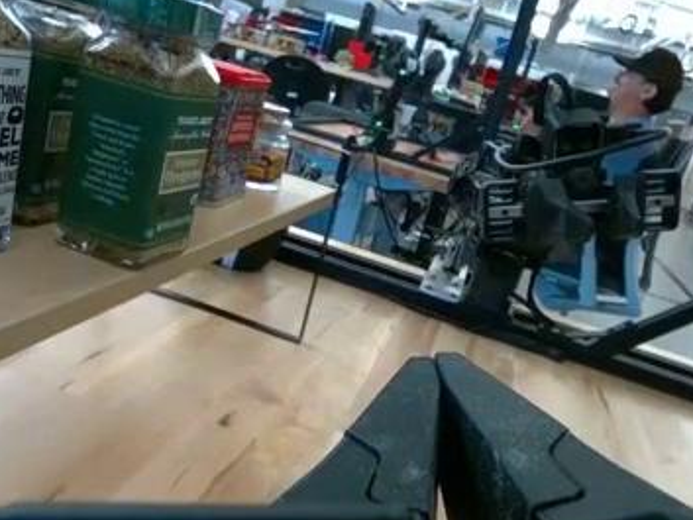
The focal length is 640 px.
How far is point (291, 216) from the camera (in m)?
0.446
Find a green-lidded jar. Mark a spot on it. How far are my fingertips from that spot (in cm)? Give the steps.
Where the fingertips would meet: pixel (433, 382), depth ≈ 11.0 cm
Green-lidded jar: pixel (146, 104), depth ≈ 24.1 cm
Ahead = object depth - fingertip depth = 24.1 - 11.0 = 13.1 cm
Right of the fingertips ≈ -9.7 cm
Down from the fingertips ≈ -8.2 cm
Straight-line distance = √(ahead² + right² + down²) = √(13.1² + (-9.7)² + (-8.2)²) = 18.2 cm
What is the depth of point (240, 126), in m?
0.394
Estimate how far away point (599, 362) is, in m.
0.749
